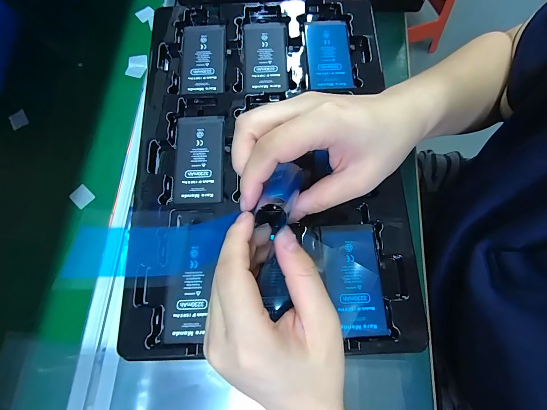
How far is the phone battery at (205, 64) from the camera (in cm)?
28.0
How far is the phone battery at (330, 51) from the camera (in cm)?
27.8
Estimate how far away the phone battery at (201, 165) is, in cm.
25.1
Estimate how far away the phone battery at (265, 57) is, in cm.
28.1
